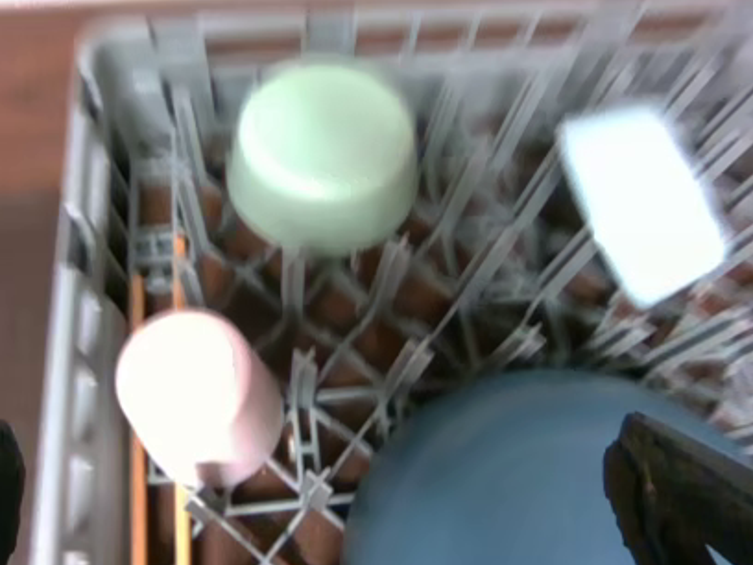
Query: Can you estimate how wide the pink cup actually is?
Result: 6cm.
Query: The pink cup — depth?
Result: 25cm.
